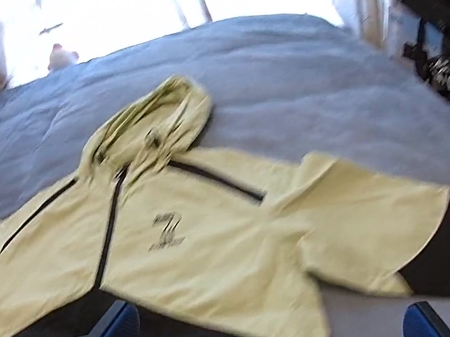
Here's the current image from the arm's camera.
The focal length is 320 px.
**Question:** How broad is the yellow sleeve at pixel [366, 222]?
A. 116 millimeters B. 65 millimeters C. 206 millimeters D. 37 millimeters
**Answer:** C. 206 millimeters

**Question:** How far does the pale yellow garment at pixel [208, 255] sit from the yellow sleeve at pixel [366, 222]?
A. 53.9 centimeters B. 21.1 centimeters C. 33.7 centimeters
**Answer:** B. 21.1 centimeters

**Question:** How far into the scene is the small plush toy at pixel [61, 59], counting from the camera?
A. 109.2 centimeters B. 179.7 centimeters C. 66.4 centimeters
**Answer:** A. 109.2 centimeters

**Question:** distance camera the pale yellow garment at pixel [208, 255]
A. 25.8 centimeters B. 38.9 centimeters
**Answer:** B. 38.9 centimeters

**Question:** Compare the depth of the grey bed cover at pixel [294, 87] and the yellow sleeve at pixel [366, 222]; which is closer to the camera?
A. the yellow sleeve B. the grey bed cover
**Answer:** A. the yellow sleeve

